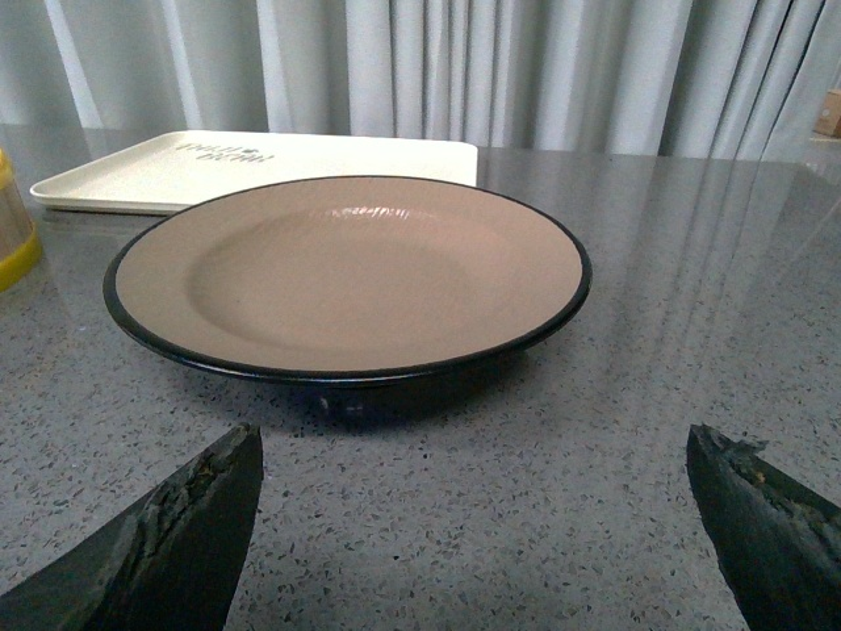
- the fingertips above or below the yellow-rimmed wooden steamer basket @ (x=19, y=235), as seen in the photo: below
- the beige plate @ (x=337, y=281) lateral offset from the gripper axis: left by 0.055 m
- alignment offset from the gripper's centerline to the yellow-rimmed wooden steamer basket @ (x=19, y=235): left by 0.267 m, down by 0.049 m
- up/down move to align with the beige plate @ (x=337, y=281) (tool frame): down by 0.057 m
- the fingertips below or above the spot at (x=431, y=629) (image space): above
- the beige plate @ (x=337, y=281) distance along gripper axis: 0.187 m
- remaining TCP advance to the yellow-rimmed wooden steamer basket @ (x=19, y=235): 0.239 m
